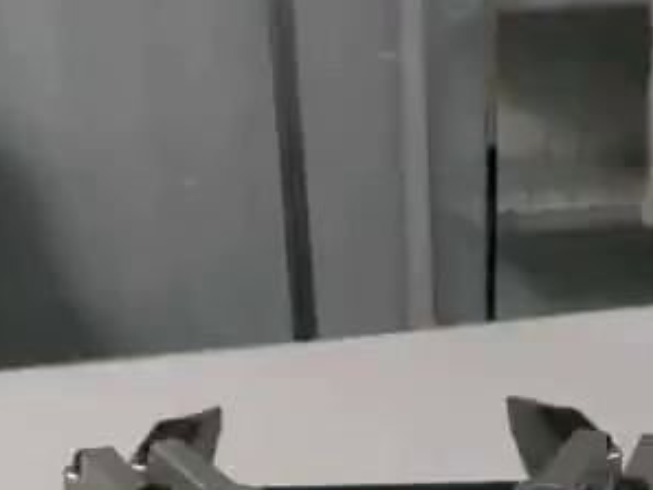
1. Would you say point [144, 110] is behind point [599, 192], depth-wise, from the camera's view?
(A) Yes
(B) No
A
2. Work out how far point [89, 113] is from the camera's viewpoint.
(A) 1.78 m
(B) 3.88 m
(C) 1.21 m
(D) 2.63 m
A
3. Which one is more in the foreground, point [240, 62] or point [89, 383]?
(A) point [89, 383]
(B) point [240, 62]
A
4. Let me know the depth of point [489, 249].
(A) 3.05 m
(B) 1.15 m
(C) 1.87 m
B
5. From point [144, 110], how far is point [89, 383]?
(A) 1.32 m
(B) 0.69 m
A
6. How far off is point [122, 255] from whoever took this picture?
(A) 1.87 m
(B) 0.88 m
A
